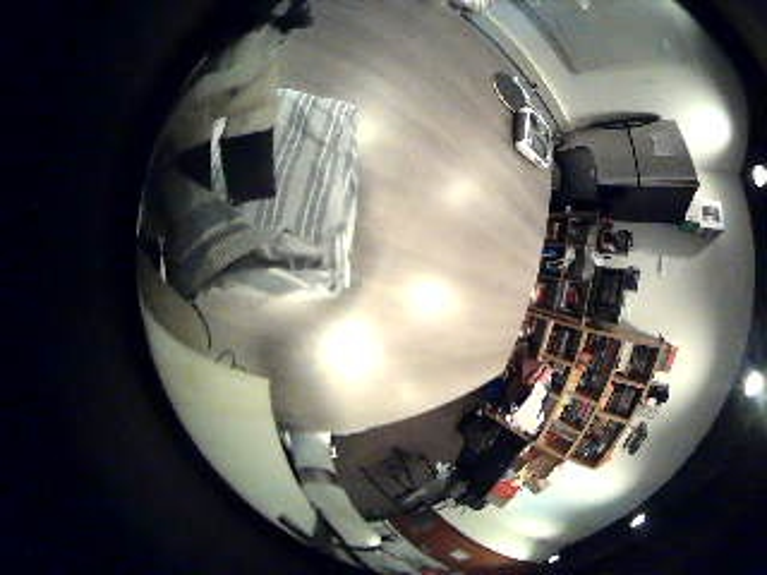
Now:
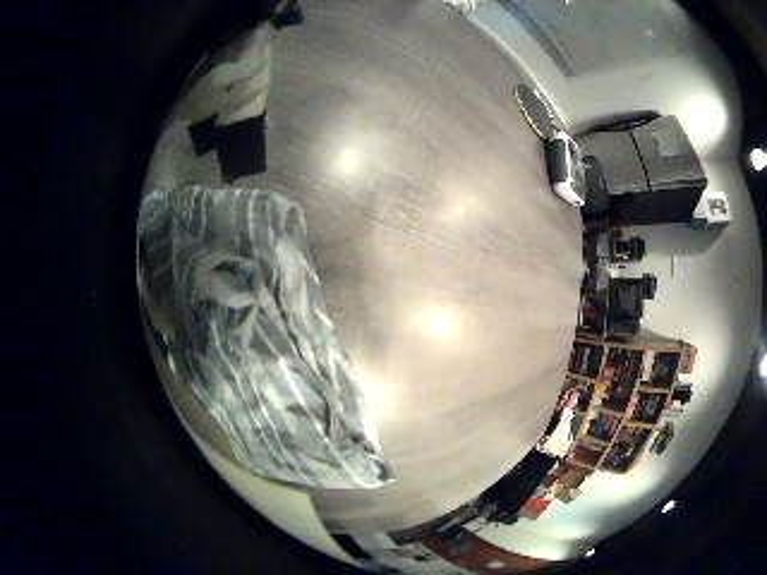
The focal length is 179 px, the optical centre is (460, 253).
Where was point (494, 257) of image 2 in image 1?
[452, 166]
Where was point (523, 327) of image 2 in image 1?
[473, 224]
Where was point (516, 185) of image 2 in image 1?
[477, 134]
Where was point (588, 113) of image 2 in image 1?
[589, 111]
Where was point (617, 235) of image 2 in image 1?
[606, 228]
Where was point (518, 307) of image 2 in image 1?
[469, 207]
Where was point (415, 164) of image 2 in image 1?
[411, 108]
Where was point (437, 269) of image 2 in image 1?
[414, 156]
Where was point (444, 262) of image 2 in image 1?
[419, 155]
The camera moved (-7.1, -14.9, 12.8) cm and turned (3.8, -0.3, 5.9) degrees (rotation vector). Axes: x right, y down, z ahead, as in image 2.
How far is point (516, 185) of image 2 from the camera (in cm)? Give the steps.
Same point in image 1: (477, 134)
Lens distortion: too large to triangulate
Depth by eye ~ 25.3 cm
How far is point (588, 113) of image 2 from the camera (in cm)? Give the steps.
Same point in image 1: (589, 111)
Lens distortion: too large to triangulate
Depth by eye ~ 114.9 cm
